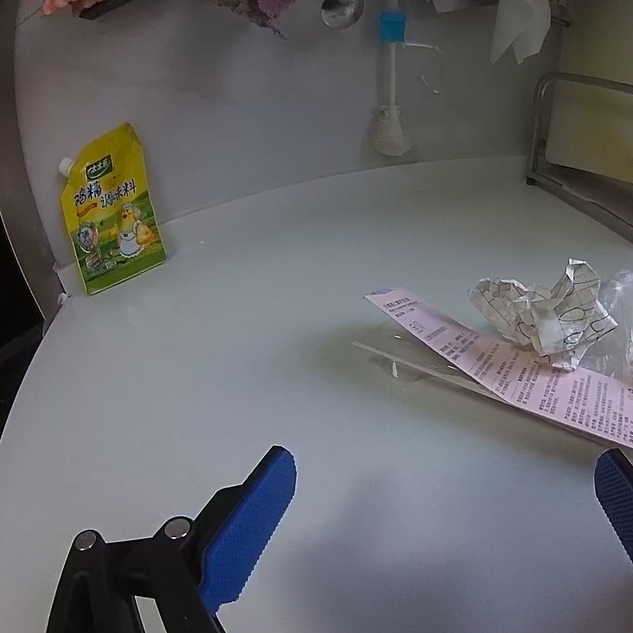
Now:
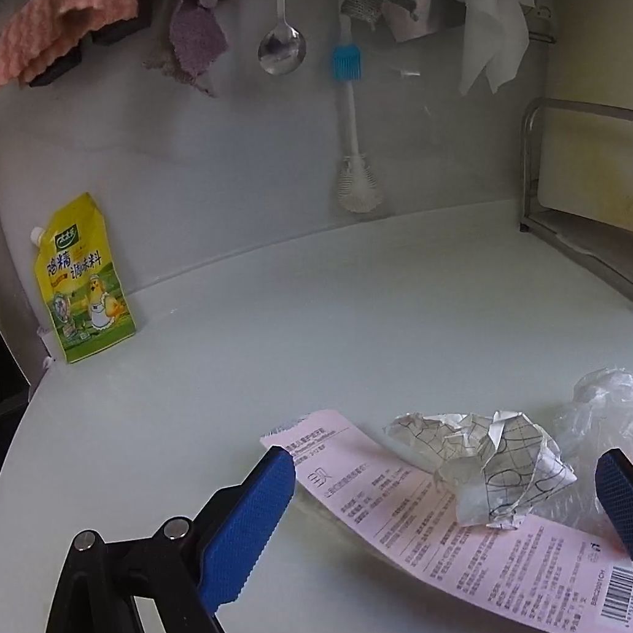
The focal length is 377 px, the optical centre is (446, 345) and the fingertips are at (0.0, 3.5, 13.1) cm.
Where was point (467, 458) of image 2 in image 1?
[543, 301]
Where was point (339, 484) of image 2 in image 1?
[433, 334]
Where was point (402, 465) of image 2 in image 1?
[471, 332]
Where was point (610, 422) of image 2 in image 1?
[630, 302]
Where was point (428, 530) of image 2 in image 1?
[506, 372]
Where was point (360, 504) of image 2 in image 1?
[452, 349]
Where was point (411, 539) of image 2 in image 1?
[495, 377]
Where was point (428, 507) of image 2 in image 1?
[501, 358]
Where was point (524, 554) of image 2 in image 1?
[581, 389]
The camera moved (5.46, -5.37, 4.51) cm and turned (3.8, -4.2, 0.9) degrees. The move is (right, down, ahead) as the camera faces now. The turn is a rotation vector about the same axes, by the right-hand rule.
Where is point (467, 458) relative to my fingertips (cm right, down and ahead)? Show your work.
In image 1: (543, 301)
Lens distortion: small
Without the rotation = (543, 301) rotated by (-3.8, 4.2, -0.9) degrees = (572, 324)
Disparity in y = 324 - 458 = -134 px
Pixels from centre = 324 - 345 = -21 px
Depth = (focal length * move down - pixels from centre * move ahead) / disparity = (377 * (-5.37) - (-21) * 4.51) / (-134) = (-2024.49 - (-94.71)) / (-134) = -1929.78 / (-134) = 14.4 cm
Right of the camera = (x - centre x) * depth / focal length = (467 - 446) * 14.4 / 377 = 0.8 cm
Down from the camera = (y - centre y) * depth / focal length = (458 - 345) * 14.4 / 377 = 4.3 cm
From the fingertips = (right, down, depth) - fingertips = (0.8, 4.3, 14.4) - (0.0, 3.5, 13.1) = (0.8, 0.8, 1.3) cm
If I closed now, would that point be between the fingertips? maybe
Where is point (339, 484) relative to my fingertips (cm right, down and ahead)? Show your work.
In image 1: (433, 334)
Lens distortion: too large to triangulate
Estimated depth: about 15.3 cm
Right of the camera: about -4.7 cm
Down from the camera: about 6.1 cm
From the fingertips = (right, down, depth) - fingertips = (-4.7, 6.1, 15.3) - (0.0, 3.5, 13.1) = (-4.7, 2.6, 2.2) cm
If I closed now, would that point be between the fingertips? no
